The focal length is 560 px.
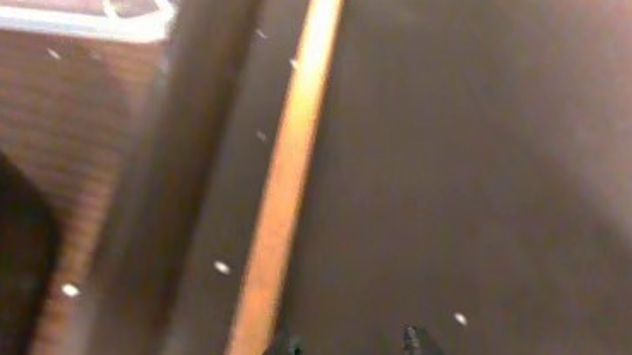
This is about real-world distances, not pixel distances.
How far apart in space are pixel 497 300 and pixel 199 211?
0.07 metres

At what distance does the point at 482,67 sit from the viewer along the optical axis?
0.436 ft

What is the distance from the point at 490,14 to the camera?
13.8 cm

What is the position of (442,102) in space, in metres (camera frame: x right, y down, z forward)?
(0.030, -0.018, 0.131)

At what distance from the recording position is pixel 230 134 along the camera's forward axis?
13.1 centimetres

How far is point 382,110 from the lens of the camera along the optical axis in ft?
0.43

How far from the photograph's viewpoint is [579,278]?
11.6 centimetres

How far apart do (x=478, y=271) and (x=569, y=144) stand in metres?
0.04

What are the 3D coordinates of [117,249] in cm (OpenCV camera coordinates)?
(-4.3, 1.5, 12.2)

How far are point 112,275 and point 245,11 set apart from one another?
0.233 feet

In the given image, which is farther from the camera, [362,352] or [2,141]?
[2,141]

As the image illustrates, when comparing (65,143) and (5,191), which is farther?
(65,143)

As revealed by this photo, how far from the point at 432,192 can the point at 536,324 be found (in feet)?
0.12

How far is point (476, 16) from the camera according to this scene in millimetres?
138

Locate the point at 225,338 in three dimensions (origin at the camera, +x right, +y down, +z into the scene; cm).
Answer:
(-1.9, 3.3, 11.6)

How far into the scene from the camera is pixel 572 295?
11.4cm

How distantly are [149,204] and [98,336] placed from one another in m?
0.03

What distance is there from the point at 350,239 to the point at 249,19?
61 mm

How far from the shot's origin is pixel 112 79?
0.456 feet

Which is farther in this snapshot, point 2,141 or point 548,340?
point 2,141

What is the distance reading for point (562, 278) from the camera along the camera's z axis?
0.12 m
